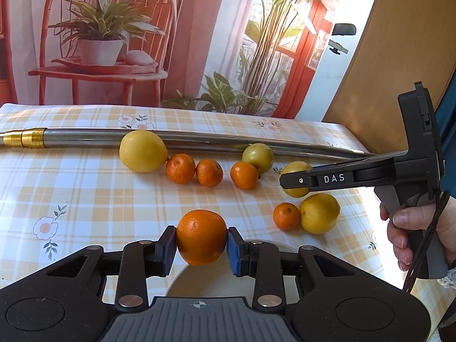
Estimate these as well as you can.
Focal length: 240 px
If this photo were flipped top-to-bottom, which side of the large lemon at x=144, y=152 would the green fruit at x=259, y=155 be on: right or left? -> right
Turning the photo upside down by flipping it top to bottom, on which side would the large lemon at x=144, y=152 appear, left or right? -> left
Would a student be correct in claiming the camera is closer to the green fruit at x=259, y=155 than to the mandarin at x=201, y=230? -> no
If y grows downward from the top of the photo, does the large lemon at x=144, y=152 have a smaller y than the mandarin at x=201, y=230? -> yes
